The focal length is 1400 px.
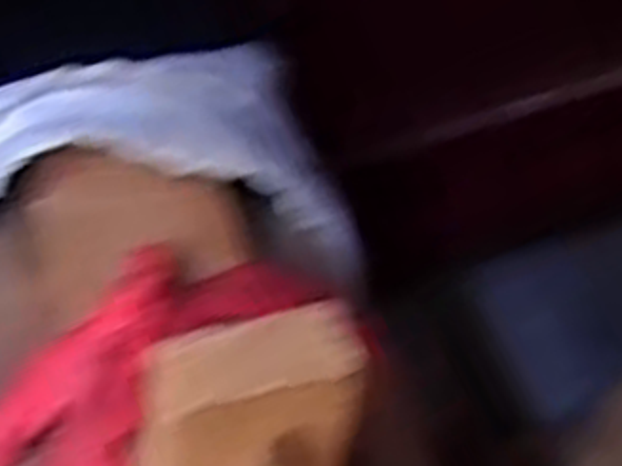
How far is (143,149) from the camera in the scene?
0.444m

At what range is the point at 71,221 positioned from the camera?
44.9cm

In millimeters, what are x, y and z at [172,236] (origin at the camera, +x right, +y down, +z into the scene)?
(-44, 1, 445)

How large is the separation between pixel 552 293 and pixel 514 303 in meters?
0.025

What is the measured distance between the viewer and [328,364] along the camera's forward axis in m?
0.311

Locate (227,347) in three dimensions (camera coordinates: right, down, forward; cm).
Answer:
(-1.9, 2.5, 31.4)

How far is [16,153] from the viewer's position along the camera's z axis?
1.447ft

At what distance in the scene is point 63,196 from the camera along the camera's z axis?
17.63 inches

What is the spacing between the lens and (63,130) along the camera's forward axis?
442 millimetres

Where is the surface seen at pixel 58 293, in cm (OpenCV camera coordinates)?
(-8.2, 2.0, 44.8)

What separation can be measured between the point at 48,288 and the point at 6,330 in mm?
19

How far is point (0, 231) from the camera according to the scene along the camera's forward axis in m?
0.455

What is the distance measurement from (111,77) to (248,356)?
17.4 cm

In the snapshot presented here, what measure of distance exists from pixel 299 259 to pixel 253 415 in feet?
0.548

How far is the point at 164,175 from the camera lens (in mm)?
443

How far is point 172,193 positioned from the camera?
443 millimetres
